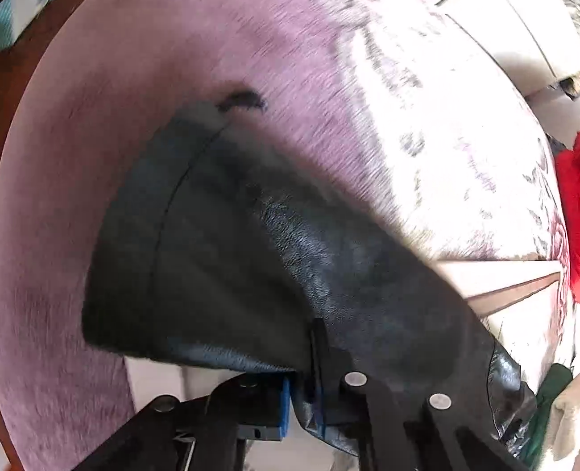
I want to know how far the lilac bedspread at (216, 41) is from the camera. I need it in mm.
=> about 119 millimetres
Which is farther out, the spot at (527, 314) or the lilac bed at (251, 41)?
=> the spot at (527, 314)
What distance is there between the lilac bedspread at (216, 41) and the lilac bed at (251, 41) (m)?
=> about 0.020 metres
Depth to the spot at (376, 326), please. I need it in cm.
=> about 12.1 centimetres
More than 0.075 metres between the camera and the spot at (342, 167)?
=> yep
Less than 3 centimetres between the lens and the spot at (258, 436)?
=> nope
